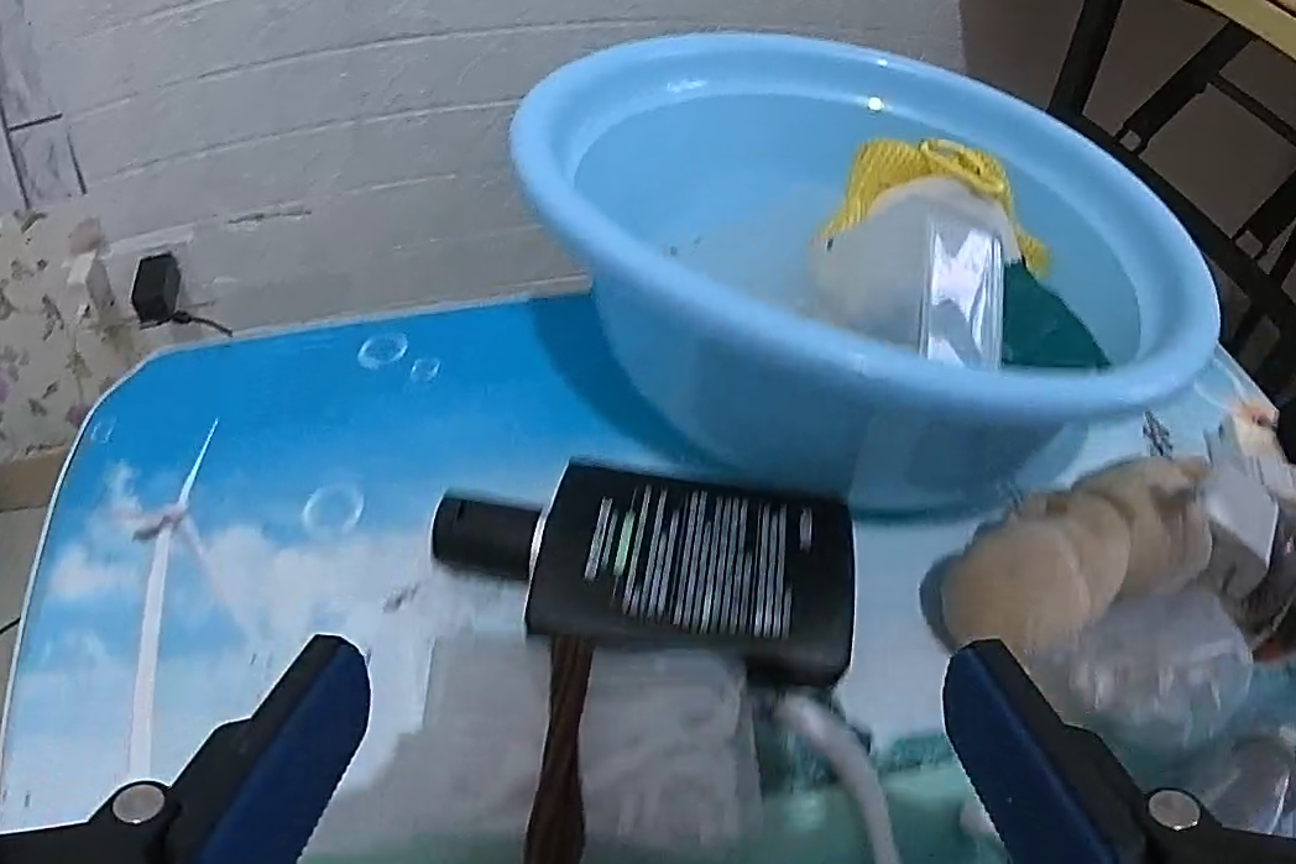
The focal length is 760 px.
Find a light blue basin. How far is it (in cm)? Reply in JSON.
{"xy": [685, 166], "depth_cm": 32.4}
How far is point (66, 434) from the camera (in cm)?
77.9
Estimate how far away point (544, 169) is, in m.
0.208
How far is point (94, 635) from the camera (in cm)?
19.2
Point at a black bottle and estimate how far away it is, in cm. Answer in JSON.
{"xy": [631, 556], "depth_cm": 20.6}
